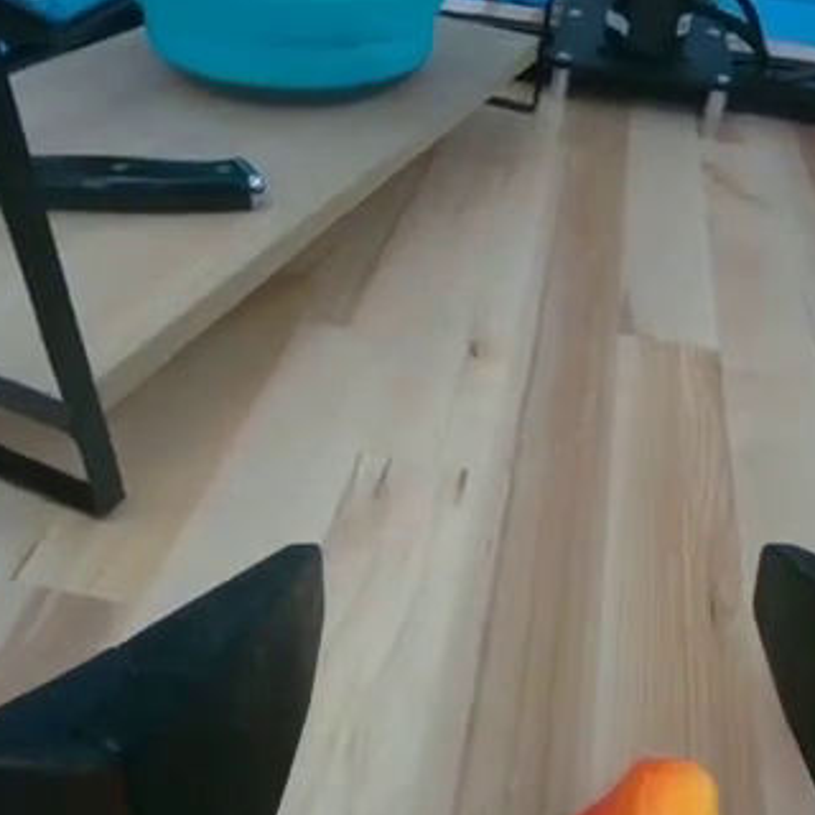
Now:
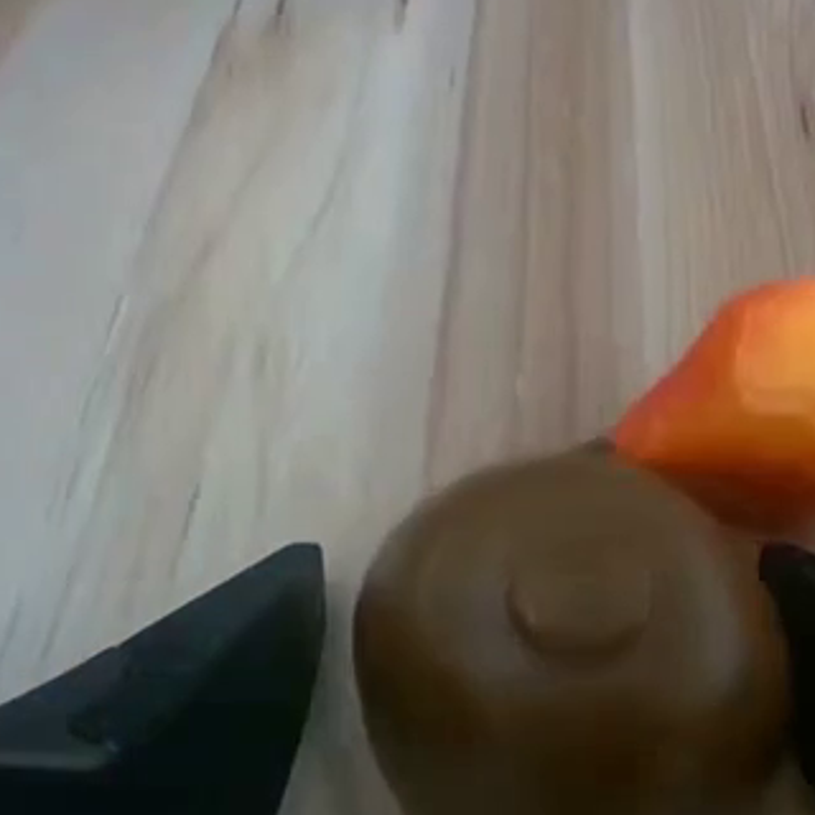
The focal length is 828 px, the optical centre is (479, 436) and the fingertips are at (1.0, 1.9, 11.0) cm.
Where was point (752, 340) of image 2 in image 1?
[644, 799]
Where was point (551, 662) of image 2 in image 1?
out of view
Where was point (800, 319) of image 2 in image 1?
[672, 789]
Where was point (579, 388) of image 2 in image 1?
[550, 786]
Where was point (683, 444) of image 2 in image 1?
out of view
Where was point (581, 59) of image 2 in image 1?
[573, 546]
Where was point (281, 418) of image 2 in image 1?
[363, 788]
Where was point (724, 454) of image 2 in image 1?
out of view
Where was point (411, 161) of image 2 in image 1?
[457, 609]
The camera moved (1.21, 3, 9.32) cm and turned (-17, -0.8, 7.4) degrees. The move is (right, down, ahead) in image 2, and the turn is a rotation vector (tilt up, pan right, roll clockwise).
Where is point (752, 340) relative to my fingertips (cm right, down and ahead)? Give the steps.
Same point in image 1: (644, 799)
Lens distortion: small
Corrected for the turn = (644, 799) rotated by (17, 0.8, -7.4) degrees = (670, 512)
Shift in y = 512 - 340 = 172 px
Pixels from centre = 512 - 436 = 76 px
Depth = (focal length * move down - pixels from centre * move ahead) / shift = (828 * 3 - 76 * 9.32) / 172 = (2484 - 708.32) / 172 = 1775.68 / 172 = 10.3 cm
Right of the camera = (x - centre x) * depth / focal length = (752 - 479) * 10.3 / 828 = 3.4 cm
Down from the camera = (y - centre y) * depth / focal length = (340 - 436) * 10.3 / 828 = -1.2 cm
Offset = (right, down, depth) - fingertips = (3.4, -1.2, 10.3) - (1.0, 1.9, 11.0) = (2.4, -3.1, -0.7) cm
Between the fingers? no
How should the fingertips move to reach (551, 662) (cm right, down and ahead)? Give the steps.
Same point in image 1: out of view, so can't triangulate
Depth by eye ≈ 7.7 cm
Right of the camera = (x - centre x) * depth / focal length = (551 - 479) * 7.7 / 828 = 0.7 cm
Down from the camera = (y - centre y) * depth / focal length = (662 - 436) * 7.7 / 828 = 2.1 cm
Offset = (right, down, depth) - fingertips = (0.7, 2.1, 7.7) - (1.0, 1.9, 11.0) = (-0.3, 0.2, -3.3) cm
Between the fingers? maybe
